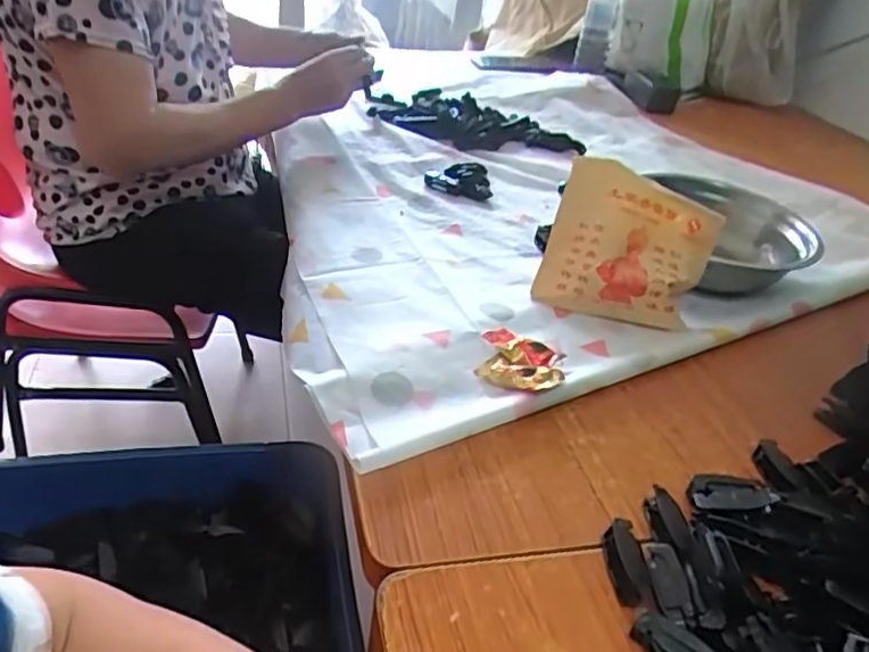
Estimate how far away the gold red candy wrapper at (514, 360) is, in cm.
54.6
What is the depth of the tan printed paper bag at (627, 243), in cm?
61.9
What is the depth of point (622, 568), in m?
0.394
